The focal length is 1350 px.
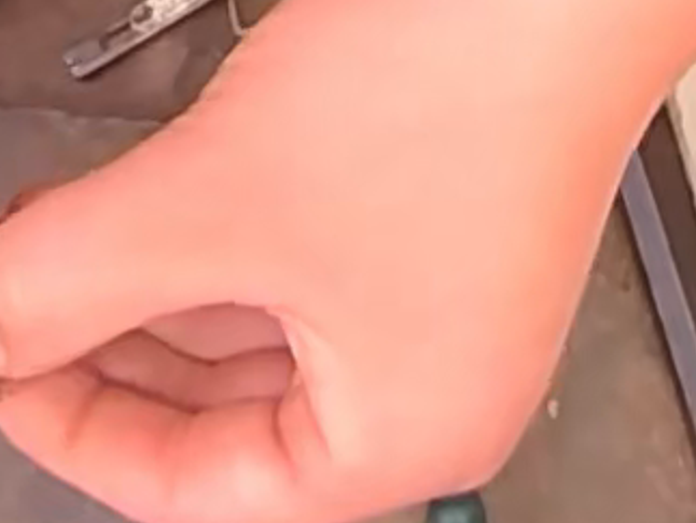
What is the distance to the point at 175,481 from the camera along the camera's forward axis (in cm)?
21.3

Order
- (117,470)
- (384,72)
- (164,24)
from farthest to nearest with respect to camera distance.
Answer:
(164,24), (117,470), (384,72)

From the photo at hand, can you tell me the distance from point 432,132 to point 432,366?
3.3cm

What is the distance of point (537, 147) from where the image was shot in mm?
180

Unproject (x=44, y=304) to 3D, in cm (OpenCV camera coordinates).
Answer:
(-4.2, 0.6, 19.1)

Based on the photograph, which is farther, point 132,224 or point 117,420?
point 117,420

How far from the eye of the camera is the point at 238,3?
47.2 cm

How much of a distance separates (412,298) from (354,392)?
17 mm

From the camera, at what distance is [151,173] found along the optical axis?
0.187m

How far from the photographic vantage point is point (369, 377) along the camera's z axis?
188mm

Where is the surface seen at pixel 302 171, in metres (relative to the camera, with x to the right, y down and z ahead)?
(-0.006, -0.012, 0.180)

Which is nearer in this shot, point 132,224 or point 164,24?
point 132,224

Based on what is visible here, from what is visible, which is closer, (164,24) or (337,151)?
(337,151)

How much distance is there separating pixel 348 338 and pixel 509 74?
0.139 ft

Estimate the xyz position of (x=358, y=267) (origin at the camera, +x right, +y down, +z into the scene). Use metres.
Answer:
(0.001, 0.001, 0.182)

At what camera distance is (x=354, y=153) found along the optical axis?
179 mm

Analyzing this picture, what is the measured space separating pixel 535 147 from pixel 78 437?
89 mm

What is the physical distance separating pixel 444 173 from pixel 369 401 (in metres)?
0.034

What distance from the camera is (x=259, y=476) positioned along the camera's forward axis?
0.673 feet

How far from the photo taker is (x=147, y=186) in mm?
187

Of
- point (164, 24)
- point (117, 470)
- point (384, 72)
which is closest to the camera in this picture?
point (384, 72)

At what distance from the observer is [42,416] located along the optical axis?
22.0 cm

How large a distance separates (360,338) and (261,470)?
3.2cm
